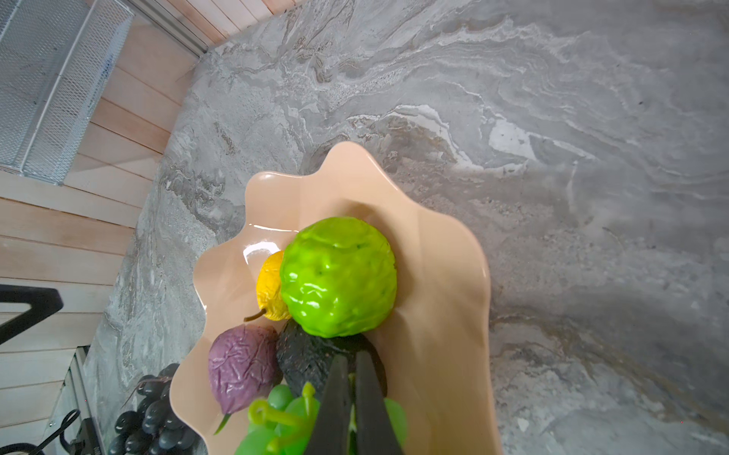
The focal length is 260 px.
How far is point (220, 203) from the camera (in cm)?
38.0
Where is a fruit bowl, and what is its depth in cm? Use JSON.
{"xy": [431, 340], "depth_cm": 14.8}
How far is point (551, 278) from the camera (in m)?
0.146
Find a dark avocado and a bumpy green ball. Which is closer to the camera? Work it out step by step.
Dark avocado: at (305, 353), depth ≈ 16.1 cm
Bumpy green ball: at (338, 266), depth ≈ 13.7 cm
Depths: 13.7 < 16.1
Closer: bumpy green ball
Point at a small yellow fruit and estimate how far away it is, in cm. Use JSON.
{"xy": [272, 304], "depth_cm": 18.4}
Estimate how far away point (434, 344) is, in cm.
14.5
